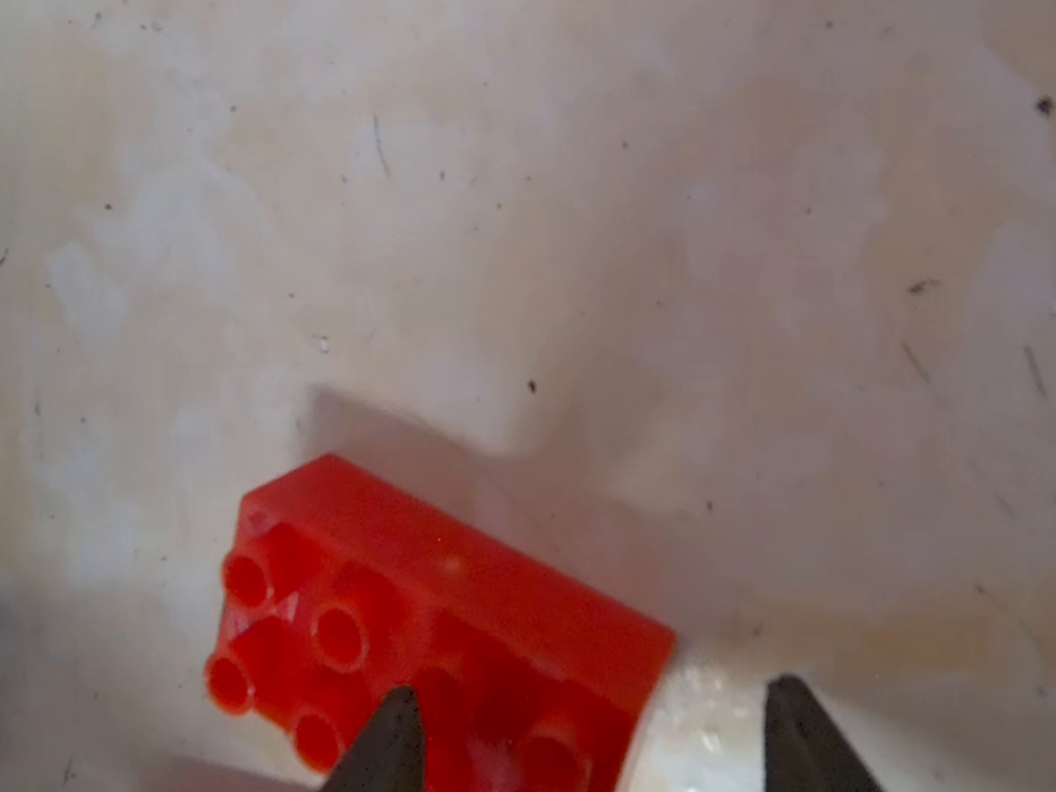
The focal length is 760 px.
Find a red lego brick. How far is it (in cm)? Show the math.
Position in the image: (373, 594)
Endpoints: (223, 575), (617, 779)
Size in the image = √((617 - 223)² + (779 - 575)²) = 444 px
Real size ≈ 6.4 cm
Depth = focal length × real size / size in the image = 760 × 6.4 / 444 = 11.0 cm
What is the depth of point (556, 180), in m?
0.112
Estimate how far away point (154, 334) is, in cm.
14.3
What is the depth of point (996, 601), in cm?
9.9
